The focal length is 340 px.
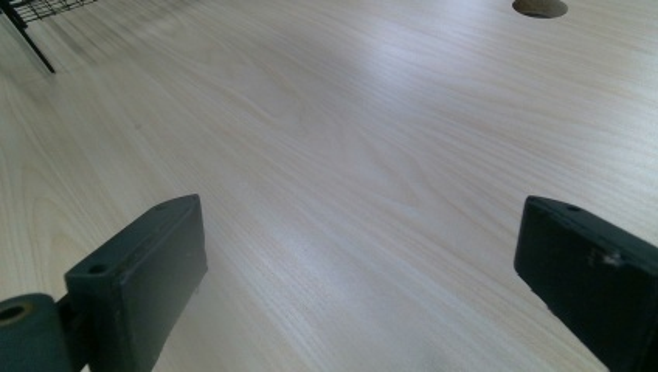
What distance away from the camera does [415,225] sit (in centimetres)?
18.6

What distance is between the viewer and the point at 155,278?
2.73 inches

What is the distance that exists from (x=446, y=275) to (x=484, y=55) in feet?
0.682

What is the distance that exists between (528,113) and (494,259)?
0.402 ft

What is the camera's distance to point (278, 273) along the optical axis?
6.90 inches

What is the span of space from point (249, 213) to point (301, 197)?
33mm

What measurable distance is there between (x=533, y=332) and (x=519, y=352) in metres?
0.012

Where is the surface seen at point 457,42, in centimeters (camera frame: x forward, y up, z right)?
(29.9, 12.8, 11.5)

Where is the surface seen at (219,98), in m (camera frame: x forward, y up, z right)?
(0.280, 0.073, -0.091)

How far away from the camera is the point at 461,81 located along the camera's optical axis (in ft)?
0.864

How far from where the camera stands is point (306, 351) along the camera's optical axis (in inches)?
5.91

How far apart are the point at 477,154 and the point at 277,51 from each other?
8.15 inches

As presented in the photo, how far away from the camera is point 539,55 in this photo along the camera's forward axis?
276 mm

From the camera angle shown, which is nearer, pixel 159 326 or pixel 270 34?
pixel 159 326

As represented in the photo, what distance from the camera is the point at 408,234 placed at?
182 mm

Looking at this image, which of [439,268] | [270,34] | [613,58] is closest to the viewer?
[439,268]

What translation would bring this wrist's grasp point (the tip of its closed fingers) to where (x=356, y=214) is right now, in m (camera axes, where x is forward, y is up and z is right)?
(0.082, -0.010, 0.007)

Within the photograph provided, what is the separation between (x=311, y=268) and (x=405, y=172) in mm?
84

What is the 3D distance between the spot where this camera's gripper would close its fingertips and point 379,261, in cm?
7.2

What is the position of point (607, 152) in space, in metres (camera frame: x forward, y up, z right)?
(0.206, 0.020, 0.171)

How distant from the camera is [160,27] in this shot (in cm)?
37.8

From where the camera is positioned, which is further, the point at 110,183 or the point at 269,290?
the point at 110,183

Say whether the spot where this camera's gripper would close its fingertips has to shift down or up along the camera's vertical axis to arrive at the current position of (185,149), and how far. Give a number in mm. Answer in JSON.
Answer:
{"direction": "up", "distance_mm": 33}

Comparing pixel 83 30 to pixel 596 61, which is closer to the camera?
pixel 596 61

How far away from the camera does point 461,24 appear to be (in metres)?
0.319

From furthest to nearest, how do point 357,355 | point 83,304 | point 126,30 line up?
point 126,30
point 357,355
point 83,304

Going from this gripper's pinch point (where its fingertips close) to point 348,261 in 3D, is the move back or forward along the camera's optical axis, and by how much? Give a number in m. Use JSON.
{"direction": "forward", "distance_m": 0.063}
